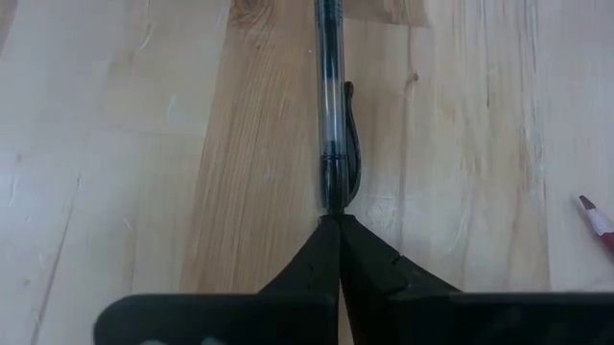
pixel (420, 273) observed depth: 3 inches
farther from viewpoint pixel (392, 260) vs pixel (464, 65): pixel (464, 65)
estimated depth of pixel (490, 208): 5 inches
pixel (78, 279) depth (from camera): 4 inches
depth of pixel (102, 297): 4 inches
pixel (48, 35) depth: 5 inches
